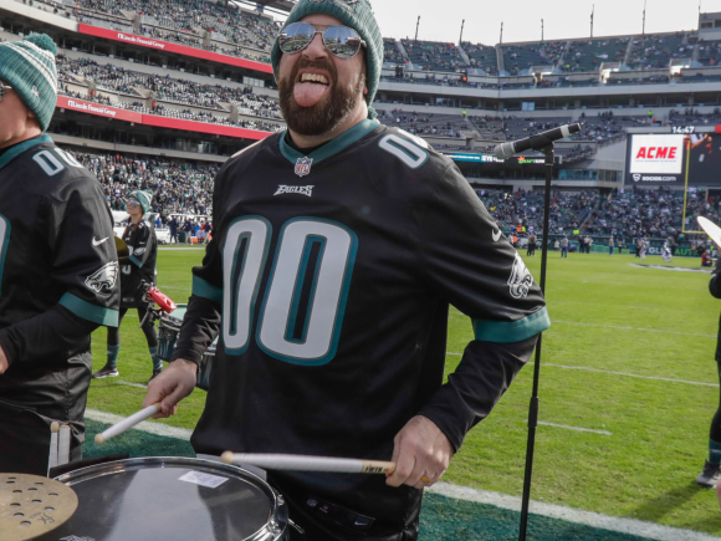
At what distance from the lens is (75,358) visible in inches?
118

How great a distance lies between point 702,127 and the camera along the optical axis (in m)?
68.8

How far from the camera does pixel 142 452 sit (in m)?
5.68

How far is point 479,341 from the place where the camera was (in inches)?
85.0

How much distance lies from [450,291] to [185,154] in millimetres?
55887

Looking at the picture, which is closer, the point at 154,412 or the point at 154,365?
the point at 154,412

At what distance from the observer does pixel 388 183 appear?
6.87ft

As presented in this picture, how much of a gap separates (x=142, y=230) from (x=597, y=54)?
80.8 m

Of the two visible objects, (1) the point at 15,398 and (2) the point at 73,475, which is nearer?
(2) the point at 73,475

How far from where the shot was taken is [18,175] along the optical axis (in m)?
2.81

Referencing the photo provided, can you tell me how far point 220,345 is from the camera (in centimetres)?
224

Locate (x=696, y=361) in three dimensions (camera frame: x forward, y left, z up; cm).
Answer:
(1283, -489, -137)

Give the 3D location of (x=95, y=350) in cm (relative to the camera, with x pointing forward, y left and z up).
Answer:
(1056, 389, -118)

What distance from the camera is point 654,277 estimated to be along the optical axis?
31.6 metres

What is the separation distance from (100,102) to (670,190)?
1701 inches

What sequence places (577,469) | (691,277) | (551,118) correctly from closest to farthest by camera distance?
(577,469) → (691,277) → (551,118)

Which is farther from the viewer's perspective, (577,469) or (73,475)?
(577,469)

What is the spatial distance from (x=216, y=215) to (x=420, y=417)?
3.04 ft

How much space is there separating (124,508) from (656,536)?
4278mm

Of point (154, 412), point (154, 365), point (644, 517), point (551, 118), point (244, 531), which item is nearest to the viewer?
point (244, 531)

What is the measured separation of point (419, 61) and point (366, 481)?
84.3 metres

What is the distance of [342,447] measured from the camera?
2.08 meters

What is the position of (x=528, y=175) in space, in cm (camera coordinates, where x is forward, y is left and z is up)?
(6968, -1372, 810)
